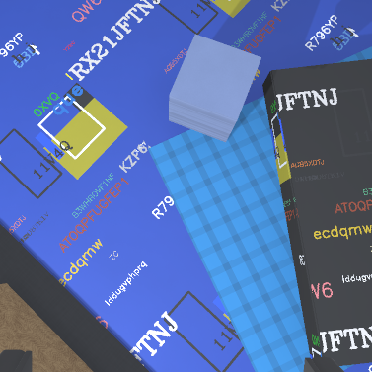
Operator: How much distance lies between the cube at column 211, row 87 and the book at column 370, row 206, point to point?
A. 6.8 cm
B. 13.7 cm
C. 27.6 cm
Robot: B
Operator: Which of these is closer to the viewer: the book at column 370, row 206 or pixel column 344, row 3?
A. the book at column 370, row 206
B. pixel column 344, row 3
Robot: A
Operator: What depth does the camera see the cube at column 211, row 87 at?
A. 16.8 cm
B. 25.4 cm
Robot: B
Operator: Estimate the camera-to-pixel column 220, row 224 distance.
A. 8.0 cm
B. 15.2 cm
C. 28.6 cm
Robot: C
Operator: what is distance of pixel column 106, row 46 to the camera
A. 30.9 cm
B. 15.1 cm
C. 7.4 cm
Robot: A
